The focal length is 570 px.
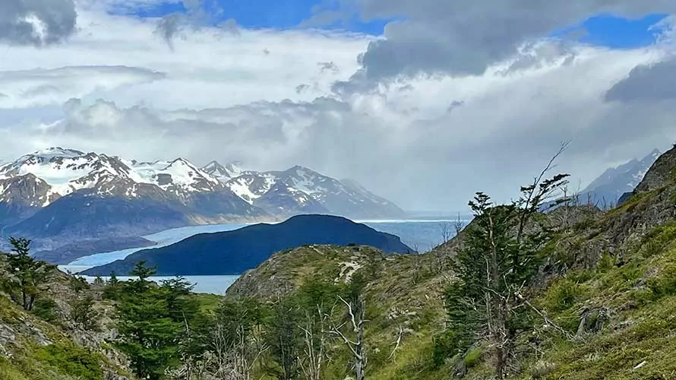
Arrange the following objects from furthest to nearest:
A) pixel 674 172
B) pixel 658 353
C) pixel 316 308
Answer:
1. pixel 316 308
2. pixel 674 172
3. pixel 658 353

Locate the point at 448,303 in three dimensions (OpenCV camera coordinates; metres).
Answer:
(10.57, 10.86, 54.75)

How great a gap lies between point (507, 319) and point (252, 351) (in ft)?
176

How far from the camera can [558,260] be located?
40688 millimetres

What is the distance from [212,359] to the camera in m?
73.1

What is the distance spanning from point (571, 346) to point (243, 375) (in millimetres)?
27708

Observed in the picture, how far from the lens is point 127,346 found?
56.5 m

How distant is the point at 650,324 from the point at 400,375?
35.5 m

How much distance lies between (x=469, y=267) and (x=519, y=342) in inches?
246

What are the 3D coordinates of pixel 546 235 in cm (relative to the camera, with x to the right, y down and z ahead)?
(1042, 226, 2861)

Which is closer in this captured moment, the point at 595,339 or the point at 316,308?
the point at 595,339

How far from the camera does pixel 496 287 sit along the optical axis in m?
24.8

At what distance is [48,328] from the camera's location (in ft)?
121

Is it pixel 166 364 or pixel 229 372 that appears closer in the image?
pixel 229 372

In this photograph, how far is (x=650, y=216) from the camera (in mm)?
33750

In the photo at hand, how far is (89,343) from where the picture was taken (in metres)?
49.8

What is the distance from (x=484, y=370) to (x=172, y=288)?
58.1 metres

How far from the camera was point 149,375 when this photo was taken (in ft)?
194

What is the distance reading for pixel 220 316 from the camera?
70500 millimetres

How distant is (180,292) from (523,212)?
6284 cm

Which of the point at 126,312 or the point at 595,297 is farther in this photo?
the point at 126,312

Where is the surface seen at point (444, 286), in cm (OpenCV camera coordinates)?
(1401, 1271, 7512)

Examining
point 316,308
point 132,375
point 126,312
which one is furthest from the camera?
point 316,308
